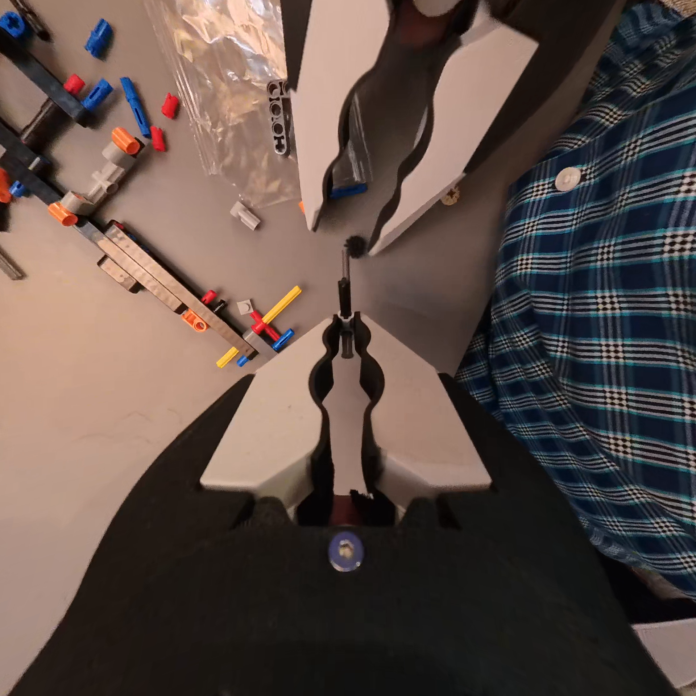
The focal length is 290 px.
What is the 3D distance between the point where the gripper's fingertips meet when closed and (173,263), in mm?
109

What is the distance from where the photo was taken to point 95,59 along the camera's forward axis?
5.49 inches

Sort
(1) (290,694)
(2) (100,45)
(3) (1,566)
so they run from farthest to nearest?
(3) (1,566), (2) (100,45), (1) (290,694)

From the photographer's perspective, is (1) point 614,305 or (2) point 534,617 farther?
(1) point 614,305

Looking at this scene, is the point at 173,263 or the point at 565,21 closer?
the point at 565,21

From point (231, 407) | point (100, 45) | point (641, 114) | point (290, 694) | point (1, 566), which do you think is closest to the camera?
point (290, 694)

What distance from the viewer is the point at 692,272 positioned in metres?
0.094

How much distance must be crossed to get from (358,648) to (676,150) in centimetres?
16.6

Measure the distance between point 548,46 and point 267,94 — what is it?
0.124 metres

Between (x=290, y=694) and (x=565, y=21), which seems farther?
(x=565, y=21)

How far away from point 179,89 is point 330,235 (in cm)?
10.2

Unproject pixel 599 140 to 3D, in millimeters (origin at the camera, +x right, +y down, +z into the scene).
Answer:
(113, -93, 132)

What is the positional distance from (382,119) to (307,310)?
4.67 inches

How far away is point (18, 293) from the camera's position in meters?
0.161

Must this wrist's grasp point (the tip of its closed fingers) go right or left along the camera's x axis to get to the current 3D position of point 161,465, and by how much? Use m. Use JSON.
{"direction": "left", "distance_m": 0.043}

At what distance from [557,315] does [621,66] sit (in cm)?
18.6

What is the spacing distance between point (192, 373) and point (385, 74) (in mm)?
209

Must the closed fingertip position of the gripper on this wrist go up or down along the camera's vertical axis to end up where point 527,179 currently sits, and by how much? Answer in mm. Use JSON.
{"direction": "up", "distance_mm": 77}

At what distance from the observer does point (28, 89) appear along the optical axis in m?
0.138

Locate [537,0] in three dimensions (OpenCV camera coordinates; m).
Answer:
(0.054, -0.099, 0.083)

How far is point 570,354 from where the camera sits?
0.444 feet

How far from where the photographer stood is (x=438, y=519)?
5.7 cm

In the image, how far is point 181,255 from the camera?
17.0cm

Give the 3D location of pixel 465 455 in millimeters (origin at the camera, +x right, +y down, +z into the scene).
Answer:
(28, 25, 69)

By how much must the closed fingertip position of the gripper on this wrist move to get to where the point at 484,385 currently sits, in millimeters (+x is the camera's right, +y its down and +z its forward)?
(109, 46, 81)

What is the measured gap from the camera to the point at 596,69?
195 mm

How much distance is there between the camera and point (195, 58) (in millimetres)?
145
